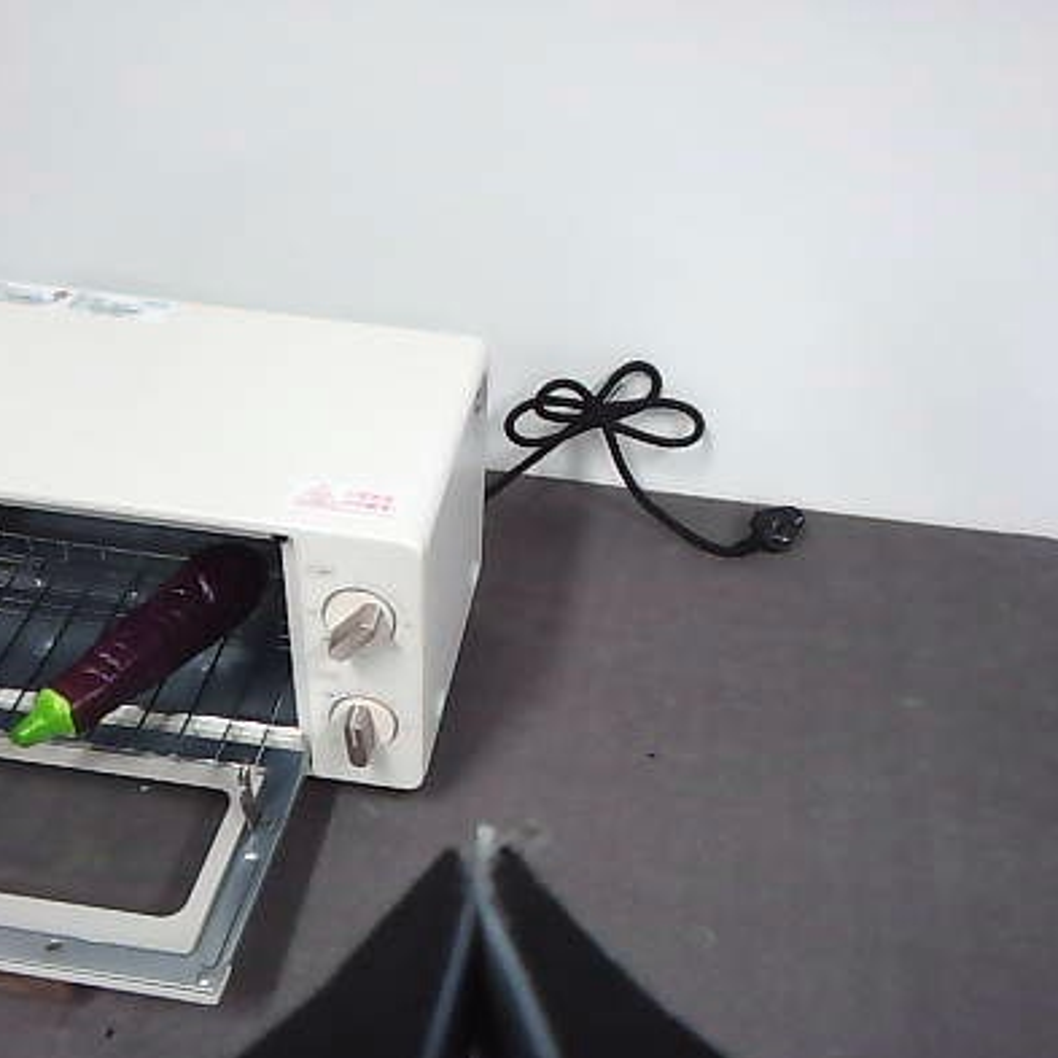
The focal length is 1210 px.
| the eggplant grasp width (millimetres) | 37 |
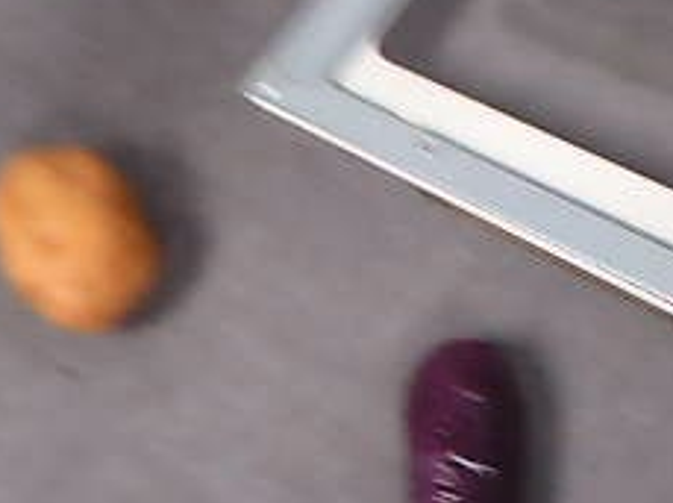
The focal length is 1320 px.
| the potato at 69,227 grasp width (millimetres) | 84 |
